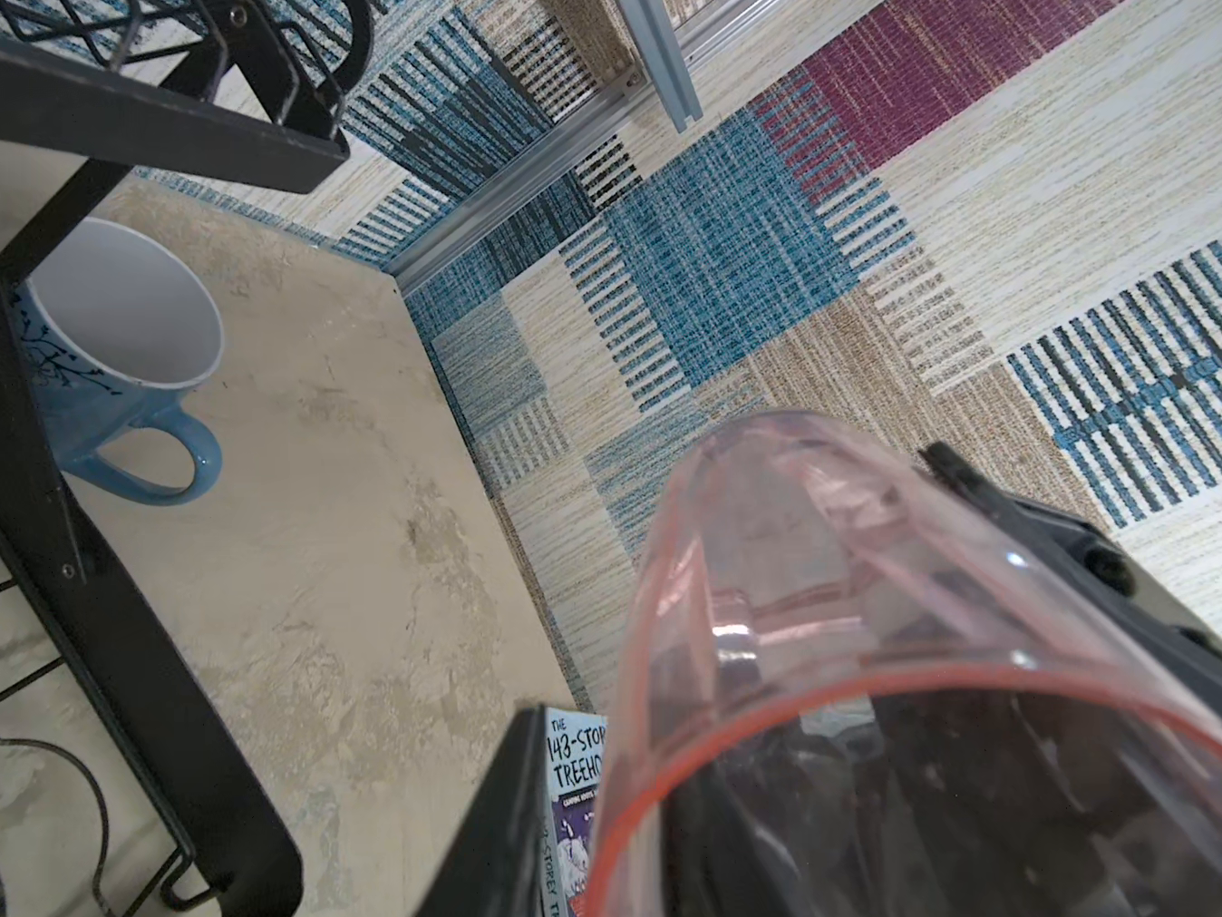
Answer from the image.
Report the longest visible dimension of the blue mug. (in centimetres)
12.0
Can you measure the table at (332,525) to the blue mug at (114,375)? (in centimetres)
23.2
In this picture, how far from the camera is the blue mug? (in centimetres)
24.1
